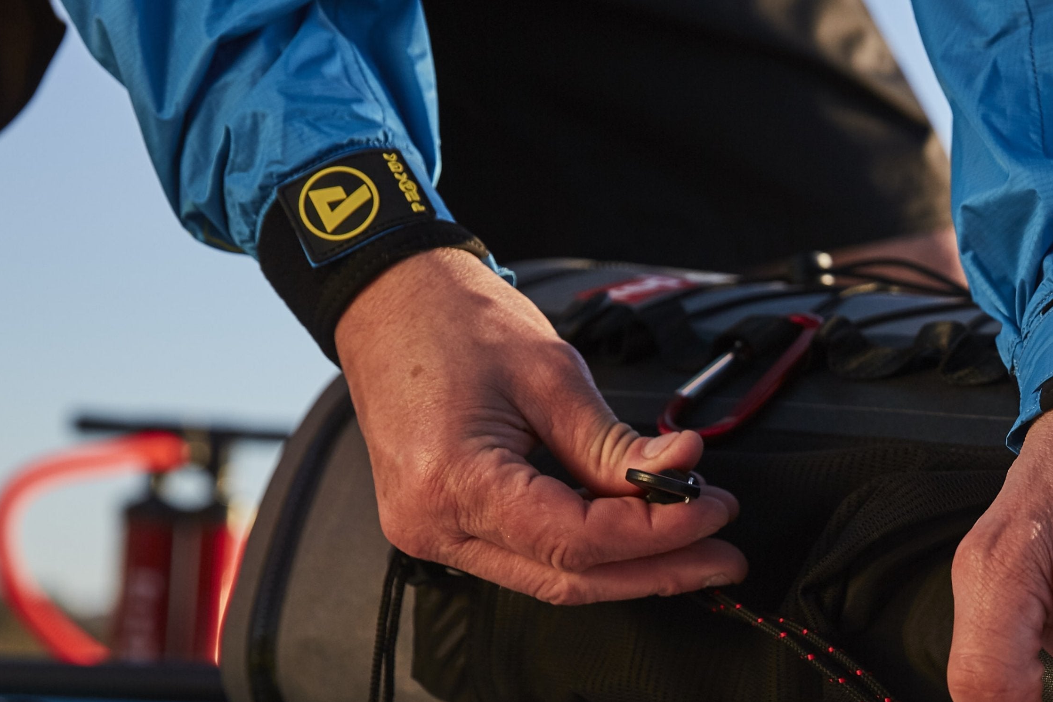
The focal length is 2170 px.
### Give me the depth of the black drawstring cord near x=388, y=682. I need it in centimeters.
About 80.0 centimeters from the camera.

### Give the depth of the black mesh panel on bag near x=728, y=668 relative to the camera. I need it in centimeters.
About 74.8 centimeters.

